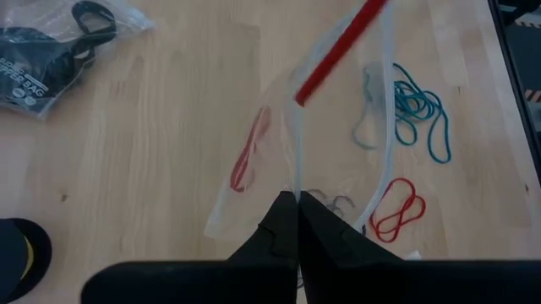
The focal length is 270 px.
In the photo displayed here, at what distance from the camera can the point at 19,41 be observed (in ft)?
0.800

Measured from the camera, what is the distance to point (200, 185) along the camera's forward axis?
272 mm

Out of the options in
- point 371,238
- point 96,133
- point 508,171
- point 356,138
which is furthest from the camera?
point 508,171

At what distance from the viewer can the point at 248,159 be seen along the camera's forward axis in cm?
29.2

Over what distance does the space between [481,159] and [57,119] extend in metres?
0.489

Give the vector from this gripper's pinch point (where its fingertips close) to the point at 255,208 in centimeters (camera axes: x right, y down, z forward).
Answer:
(-2.7, 3.6, 17.0)

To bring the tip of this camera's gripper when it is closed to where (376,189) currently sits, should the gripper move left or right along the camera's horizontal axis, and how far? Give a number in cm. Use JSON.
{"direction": "right", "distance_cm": 10.8}

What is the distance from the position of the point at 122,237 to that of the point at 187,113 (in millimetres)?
135

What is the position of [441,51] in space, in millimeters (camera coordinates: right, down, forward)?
(244, -148, 390)

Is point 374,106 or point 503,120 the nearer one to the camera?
point 374,106

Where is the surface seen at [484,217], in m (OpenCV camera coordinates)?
(0.257, 0.076, 0.328)

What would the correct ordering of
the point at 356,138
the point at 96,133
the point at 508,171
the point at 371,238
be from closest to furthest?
the point at 96,133 < the point at 371,238 < the point at 356,138 < the point at 508,171

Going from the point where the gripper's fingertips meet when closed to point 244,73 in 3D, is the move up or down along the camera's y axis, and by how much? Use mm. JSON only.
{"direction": "up", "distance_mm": 112}

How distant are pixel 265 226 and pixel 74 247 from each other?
0.244 m

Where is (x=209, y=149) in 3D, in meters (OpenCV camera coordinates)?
(-0.065, -0.005, 0.284)

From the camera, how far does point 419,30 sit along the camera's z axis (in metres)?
0.392

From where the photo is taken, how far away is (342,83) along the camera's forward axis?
340 mm

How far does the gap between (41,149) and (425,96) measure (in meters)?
0.436

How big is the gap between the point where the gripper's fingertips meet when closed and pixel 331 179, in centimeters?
20.0

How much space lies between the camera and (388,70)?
0.357 meters

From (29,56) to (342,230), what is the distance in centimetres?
30.7

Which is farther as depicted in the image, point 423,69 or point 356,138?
point 423,69

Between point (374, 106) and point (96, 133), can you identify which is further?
point (374, 106)

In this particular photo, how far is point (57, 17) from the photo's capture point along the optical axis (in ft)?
0.909

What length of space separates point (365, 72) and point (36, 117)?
36.4cm

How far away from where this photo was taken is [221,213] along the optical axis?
0.270 metres

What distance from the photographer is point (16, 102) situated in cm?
23.3
